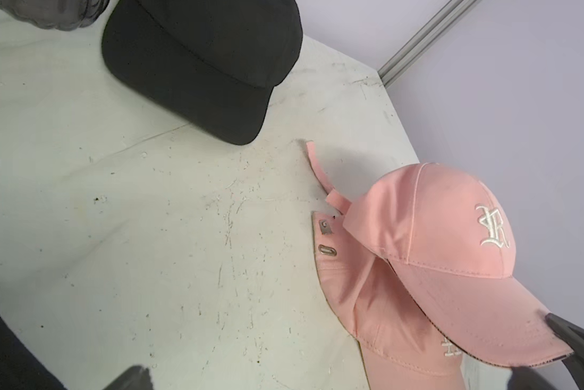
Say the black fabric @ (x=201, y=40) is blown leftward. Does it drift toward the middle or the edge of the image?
the edge
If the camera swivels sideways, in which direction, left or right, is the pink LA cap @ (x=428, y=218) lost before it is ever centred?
left
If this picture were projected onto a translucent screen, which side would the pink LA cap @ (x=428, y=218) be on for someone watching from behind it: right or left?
left
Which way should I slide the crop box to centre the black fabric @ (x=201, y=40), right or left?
left
